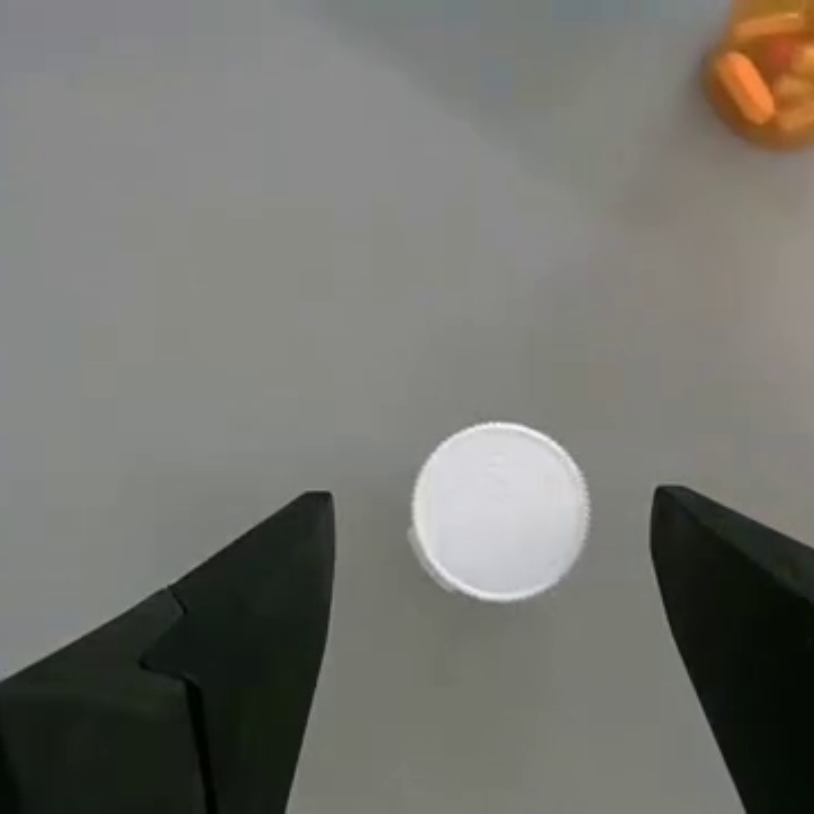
1. Which way along the image's horizontal axis does the white cap at 498,514 need to go to meet the amber bottle? Reply with left or right.
right
2. When the white cap at 498,514 is moved to the amber bottle, is the motion up or down in the image?
up
3. Which is it for the white cap at 498,514 to reach the amber bottle: farther from the camera, or closer to it?
farther
4. Does the white cap at 498,514 have a width below 4.8cm? Answer yes or no.
yes
